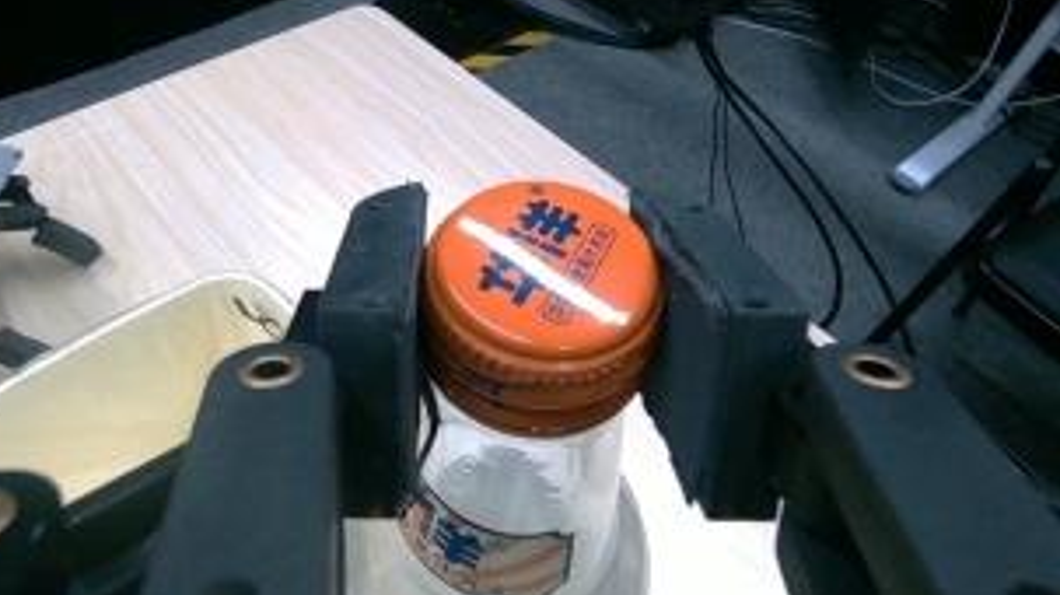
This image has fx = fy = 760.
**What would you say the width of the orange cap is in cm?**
2.6 cm

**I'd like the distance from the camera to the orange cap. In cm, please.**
8.7 cm

